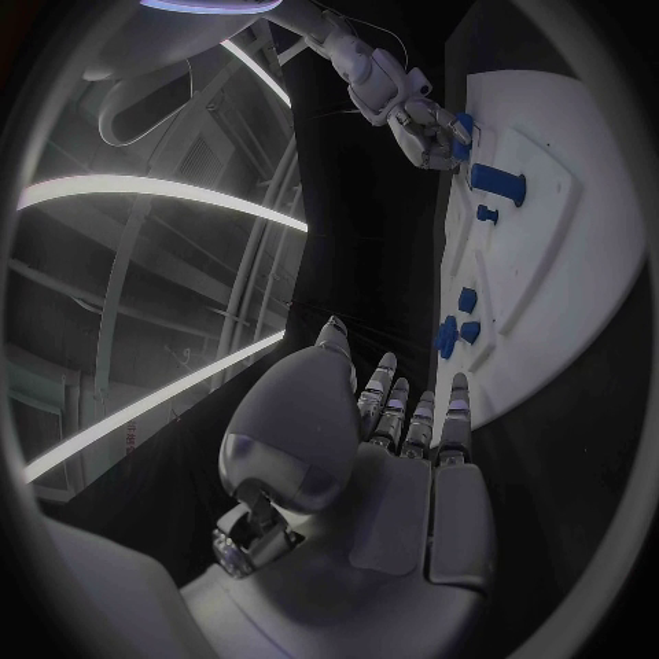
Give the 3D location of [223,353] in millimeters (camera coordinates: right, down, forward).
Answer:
(-1308, 223, 2026)

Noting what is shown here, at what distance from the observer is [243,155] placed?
2139mm

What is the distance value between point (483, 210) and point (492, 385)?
12.9 centimetres

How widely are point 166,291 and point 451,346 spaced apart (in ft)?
8.235

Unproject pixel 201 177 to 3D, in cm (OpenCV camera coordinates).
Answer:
(-164.8, -155.6, 171.3)

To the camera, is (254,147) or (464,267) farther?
(254,147)

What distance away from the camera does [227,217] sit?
2.088 metres

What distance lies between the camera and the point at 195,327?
1.998m

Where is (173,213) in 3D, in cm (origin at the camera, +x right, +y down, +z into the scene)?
(-177.0, -105.7, 148.6)

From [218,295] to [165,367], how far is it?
41.78 inches

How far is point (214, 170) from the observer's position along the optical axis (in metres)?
1.844

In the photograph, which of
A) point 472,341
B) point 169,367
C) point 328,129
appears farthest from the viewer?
point 169,367

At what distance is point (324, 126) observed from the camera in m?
1.149

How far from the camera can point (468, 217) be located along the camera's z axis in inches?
8.29

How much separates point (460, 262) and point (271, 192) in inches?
104.84

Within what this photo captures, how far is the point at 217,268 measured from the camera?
6.898ft

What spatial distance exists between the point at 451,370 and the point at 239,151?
3.216m

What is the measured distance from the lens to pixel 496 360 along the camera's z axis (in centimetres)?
12.2

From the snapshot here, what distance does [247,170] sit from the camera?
2270 mm

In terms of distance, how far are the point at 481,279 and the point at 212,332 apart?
106.44 inches

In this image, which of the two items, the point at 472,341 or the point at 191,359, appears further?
the point at 191,359

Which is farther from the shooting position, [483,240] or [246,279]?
[246,279]

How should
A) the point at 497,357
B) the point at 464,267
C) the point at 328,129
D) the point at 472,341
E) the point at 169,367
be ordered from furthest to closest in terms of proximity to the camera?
the point at 169,367, the point at 328,129, the point at 464,267, the point at 472,341, the point at 497,357
